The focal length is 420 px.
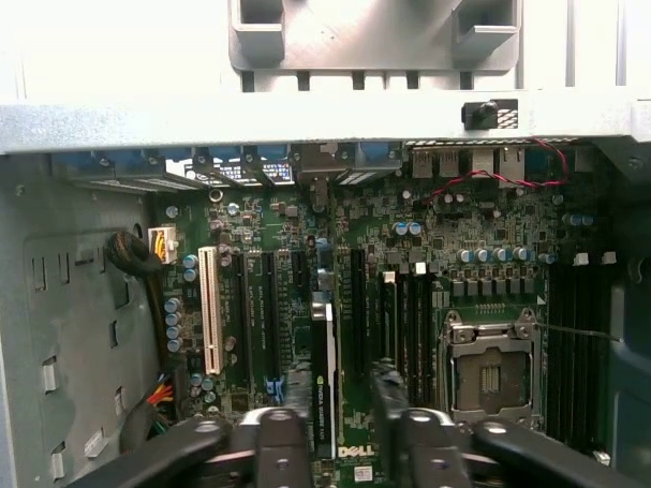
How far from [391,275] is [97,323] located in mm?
175

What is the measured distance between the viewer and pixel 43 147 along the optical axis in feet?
0.45

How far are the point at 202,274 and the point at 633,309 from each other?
29.9 centimetres

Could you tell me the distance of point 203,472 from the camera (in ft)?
0.29

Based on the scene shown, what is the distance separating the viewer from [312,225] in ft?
0.96

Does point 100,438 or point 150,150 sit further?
point 100,438

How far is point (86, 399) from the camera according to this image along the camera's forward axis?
200 mm

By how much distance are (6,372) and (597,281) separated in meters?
0.35

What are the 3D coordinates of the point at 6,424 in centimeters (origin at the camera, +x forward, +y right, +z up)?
(14.8, -11.5, -6.5)

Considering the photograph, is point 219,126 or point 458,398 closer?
point 219,126

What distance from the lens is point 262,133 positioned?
14.2 centimetres

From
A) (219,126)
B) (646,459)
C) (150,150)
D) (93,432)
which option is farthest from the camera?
(646,459)

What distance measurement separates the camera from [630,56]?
1.036 ft

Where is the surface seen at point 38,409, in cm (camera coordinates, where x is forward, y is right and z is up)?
(16.4, -11.5, -6.6)

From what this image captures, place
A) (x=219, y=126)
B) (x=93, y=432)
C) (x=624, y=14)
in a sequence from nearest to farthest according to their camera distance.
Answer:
(x=219, y=126), (x=93, y=432), (x=624, y=14)

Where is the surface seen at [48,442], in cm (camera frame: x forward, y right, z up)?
(16.9, -11.4, -8.2)

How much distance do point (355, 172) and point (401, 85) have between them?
0.473 ft

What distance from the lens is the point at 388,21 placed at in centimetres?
30.2

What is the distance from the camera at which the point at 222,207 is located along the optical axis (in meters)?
0.29

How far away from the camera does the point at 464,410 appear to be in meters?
0.30

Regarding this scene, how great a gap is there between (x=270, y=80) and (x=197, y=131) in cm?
18.0

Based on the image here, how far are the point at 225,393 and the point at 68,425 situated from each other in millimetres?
124
